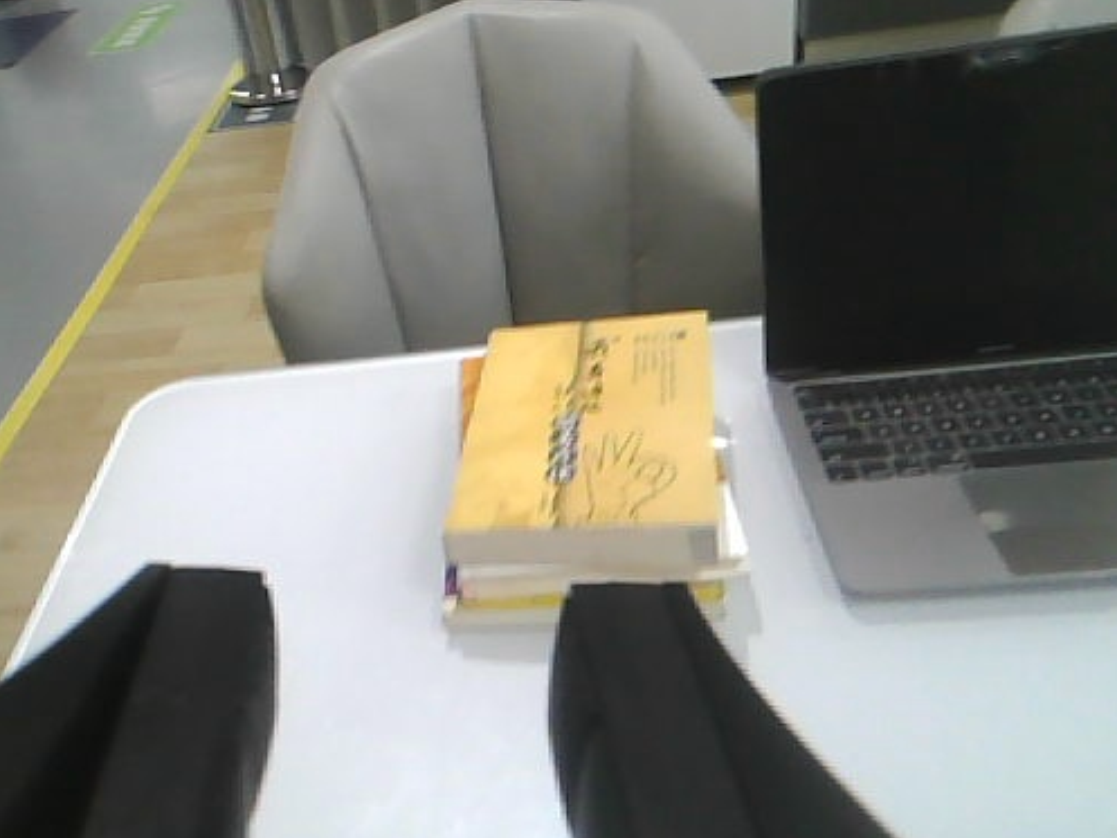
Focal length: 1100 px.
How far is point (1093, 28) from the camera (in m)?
0.651
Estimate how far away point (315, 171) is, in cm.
103.3
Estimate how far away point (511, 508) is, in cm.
60.3
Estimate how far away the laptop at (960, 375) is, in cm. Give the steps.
True size ~ 31.5 cm
Edges: (950, 51), (967, 588)
Size in the image = sqrt((967 - 950)**2 + (588 - 51)**2) = 537 px
Depth = focal length * true size / size in the image = 1100 * 31.5 / 537 = 64.5 cm
